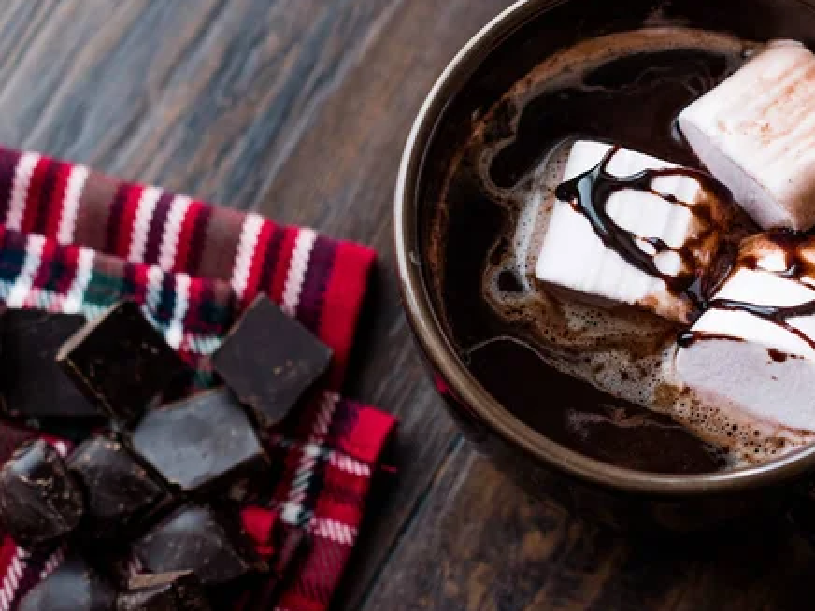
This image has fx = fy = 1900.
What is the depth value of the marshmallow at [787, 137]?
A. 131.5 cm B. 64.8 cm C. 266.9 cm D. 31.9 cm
D
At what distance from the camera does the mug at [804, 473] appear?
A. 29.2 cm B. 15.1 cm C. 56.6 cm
A
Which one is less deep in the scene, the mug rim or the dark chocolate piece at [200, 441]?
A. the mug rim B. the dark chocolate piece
A
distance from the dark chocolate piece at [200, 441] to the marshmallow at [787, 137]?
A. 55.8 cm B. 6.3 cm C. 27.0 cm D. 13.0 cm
D
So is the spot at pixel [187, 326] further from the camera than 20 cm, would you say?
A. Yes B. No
A
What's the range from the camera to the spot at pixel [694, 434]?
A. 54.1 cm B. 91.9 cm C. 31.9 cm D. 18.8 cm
C
